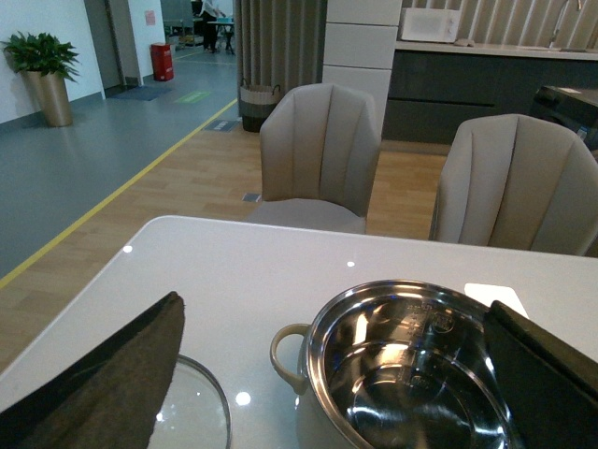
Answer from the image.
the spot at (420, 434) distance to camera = 38.8 centimeters.
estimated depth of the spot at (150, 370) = 8.2 centimeters.
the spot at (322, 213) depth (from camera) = 150.1 centimeters.
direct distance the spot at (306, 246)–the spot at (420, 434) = 44.1 centimeters.
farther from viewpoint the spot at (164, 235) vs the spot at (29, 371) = The spot at (164, 235).
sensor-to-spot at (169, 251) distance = 74.4 centimeters.
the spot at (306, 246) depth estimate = 77.6 centimeters.
